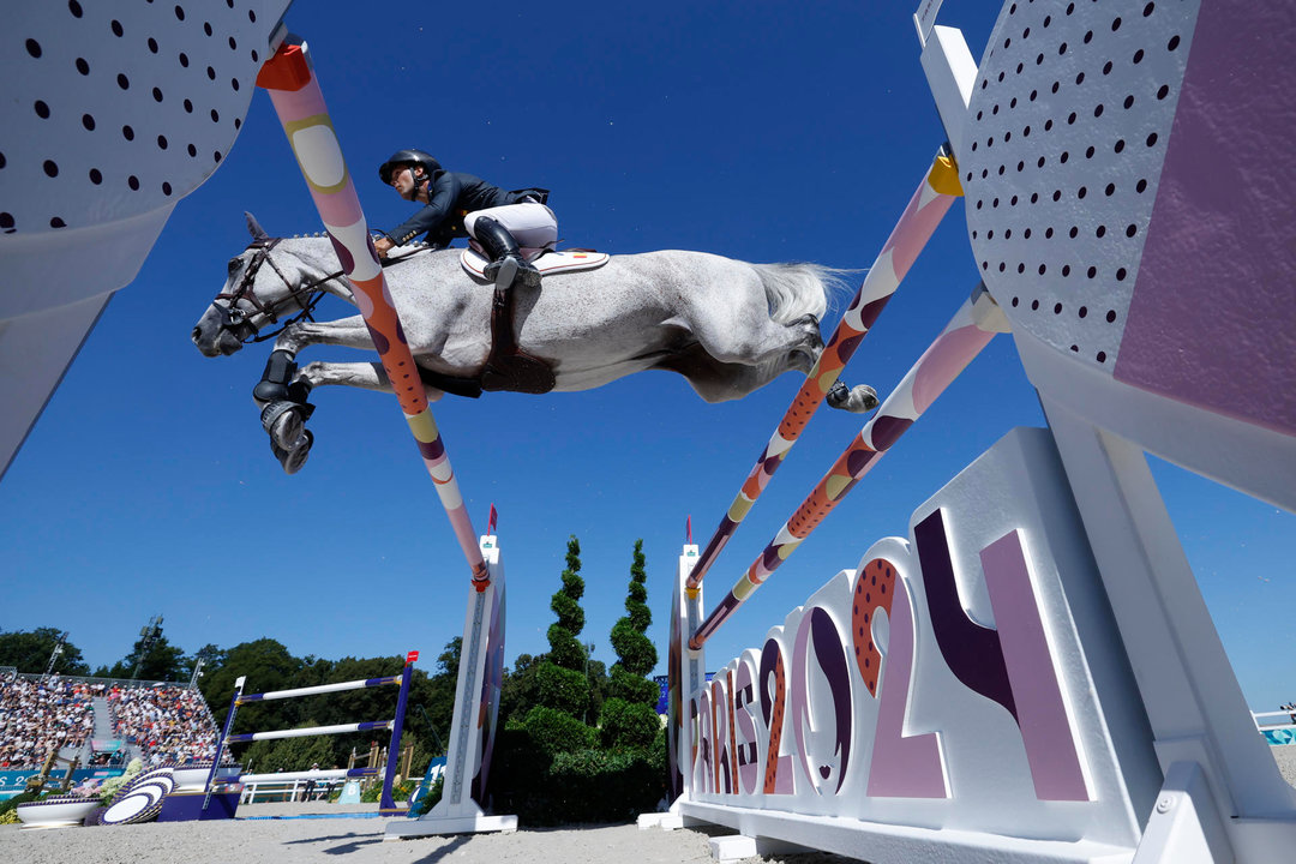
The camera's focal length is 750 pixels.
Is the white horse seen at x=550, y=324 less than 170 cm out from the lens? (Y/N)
N
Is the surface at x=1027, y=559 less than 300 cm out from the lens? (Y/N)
Y
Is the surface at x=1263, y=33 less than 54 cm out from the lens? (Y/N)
N
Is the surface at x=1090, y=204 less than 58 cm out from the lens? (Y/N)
N
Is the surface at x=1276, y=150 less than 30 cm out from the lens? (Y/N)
N
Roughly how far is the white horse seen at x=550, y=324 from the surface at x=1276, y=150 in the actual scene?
198.7 cm
